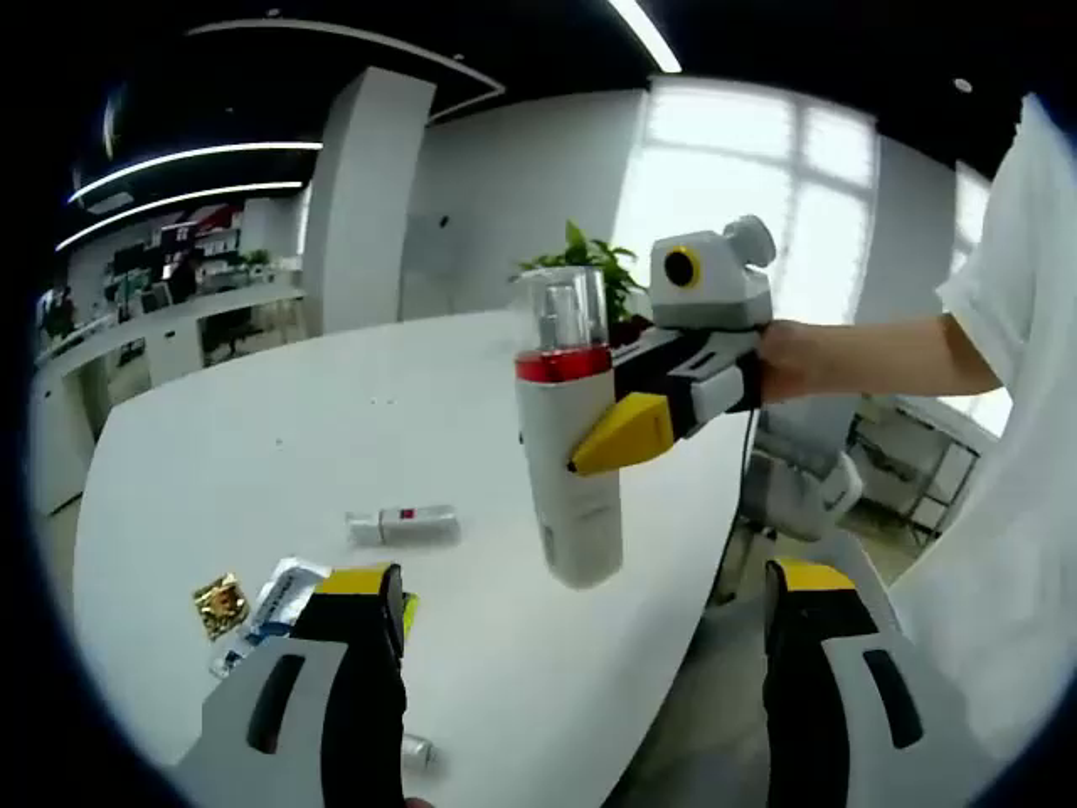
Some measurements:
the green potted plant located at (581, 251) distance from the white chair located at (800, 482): 1187 mm.
